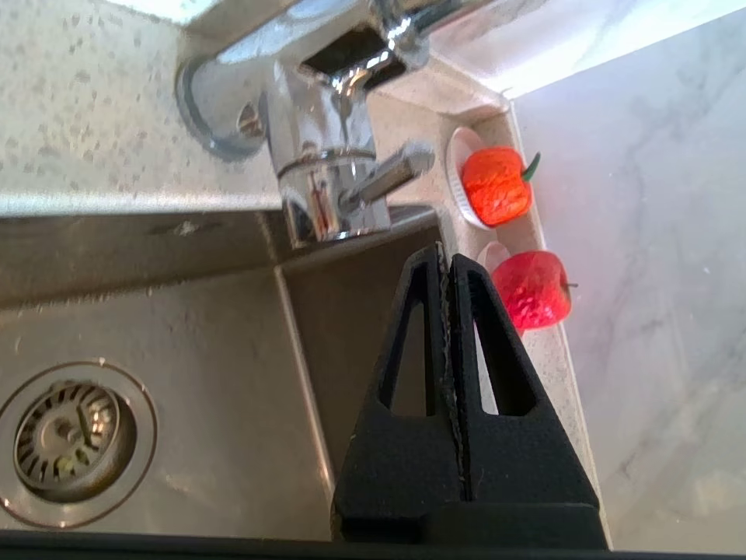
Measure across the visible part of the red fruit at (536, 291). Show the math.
Physical size ≈ 7.5 cm
Opposite edges: (518, 253), (552, 324)
Apparent size = √((552 − 518)² + (324 − 253)²) = 79 px
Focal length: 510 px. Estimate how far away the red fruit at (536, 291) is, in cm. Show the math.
Distance = focal length × physical size / apparent size = 510 × 7.5 / 79 = 48.4 cm
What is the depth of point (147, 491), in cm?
41.3
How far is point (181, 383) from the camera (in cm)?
45.6
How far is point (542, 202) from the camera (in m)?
0.55
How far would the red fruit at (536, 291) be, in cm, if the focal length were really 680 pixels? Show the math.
Distance = focal length × physical size / apparent size = 680 × 7.5 / 79 = 64.6 cm
